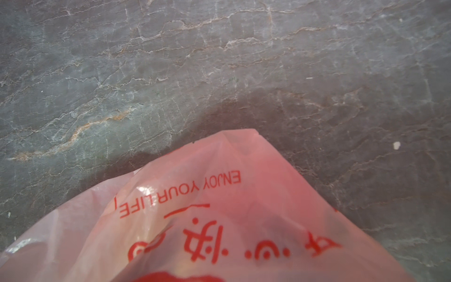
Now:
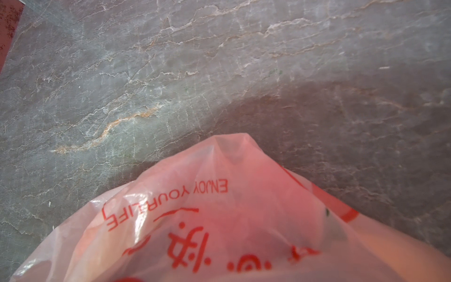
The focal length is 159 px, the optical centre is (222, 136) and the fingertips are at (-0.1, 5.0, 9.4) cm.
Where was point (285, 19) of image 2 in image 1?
[240, 37]
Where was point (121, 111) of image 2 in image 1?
[92, 115]
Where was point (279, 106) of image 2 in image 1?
[237, 107]
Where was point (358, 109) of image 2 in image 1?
[293, 108]
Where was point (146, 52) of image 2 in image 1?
[116, 58]
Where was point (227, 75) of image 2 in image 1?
[194, 81]
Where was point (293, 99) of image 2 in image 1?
[248, 101]
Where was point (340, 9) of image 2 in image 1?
[280, 33]
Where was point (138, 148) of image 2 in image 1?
[111, 149]
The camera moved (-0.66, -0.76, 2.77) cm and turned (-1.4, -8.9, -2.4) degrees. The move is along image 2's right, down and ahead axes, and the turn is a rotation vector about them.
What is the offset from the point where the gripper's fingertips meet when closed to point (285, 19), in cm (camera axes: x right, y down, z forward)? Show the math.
In image 1: (240, 37)
Lens distortion: small, but non-square pixels can throw off triangulation
Estimated depth ≈ 15.6 cm
Right of the camera ≈ 6.2 cm
Down from the camera ≈ -10.9 cm
Offset = (right, down, depth) - fingertips = (6.2, -10.9, 15.6) - (-0.1, 5.0, 9.4) = (6.3, -15.9, 6.2) cm
Between the fingers? no
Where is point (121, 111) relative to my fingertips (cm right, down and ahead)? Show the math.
In image 1: (92, 115)
Lens distortion: small
Without the rotation = (92, 115) rotated by (1.4, 8.9, 2.4) degrees = (129, 109)
Parallax in x = 129 - 121 = 8 px, too small to triangulate
Estimated depth ≈ 19.5 cm
Right of the camera ≈ -12.4 cm
Down from the camera ≈ -2.9 cm
Offset = (right, down, depth) - fingertips = (-12.4, -2.9, 19.5) - (-0.1, 5.0, 9.4) = (-12.3, -7.9, 10.1) cm
Between the fingers? no
